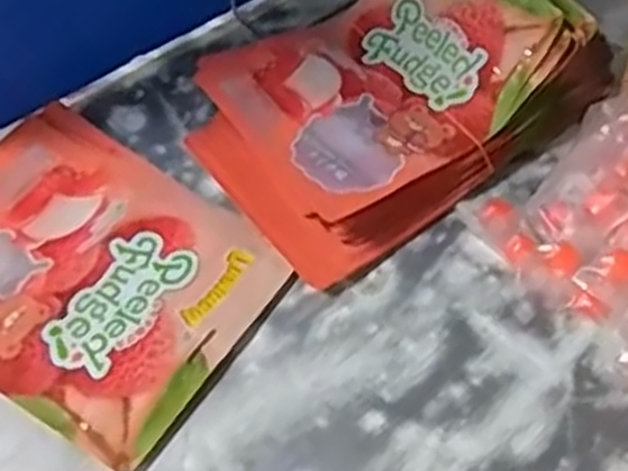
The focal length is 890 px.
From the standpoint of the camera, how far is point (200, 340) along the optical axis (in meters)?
0.53

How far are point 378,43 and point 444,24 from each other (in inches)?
2.07

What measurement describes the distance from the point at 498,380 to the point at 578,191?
133 millimetres

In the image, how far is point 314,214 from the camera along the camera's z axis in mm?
532

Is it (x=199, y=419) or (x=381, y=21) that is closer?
(x=199, y=419)

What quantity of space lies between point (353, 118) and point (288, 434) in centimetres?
20.3

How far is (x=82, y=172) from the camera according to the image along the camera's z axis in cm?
61.4

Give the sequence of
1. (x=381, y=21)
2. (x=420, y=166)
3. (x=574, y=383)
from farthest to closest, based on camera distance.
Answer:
1. (x=381, y=21)
2. (x=420, y=166)
3. (x=574, y=383)

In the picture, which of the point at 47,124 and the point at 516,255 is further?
the point at 47,124

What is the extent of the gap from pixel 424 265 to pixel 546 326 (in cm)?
8.4

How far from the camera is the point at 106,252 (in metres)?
0.57

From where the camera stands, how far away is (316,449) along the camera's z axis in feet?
1.62

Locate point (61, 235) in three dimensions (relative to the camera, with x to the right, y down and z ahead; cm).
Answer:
(-15.9, -0.1, 58.7)

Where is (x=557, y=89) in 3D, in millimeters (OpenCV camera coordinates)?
(159, -95, 567)

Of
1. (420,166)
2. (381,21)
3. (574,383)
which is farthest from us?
(381,21)

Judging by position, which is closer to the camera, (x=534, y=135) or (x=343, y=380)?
(x=343, y=380)

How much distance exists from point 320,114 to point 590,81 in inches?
7.16

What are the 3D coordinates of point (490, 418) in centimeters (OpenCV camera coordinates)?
(9.7, 10.0, 49.6)

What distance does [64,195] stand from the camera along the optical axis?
0.61 meters

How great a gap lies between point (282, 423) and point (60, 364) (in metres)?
0.13

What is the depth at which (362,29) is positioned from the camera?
0.64m

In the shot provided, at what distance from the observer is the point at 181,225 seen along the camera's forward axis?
579 millimetres

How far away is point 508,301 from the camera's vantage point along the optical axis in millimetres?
537
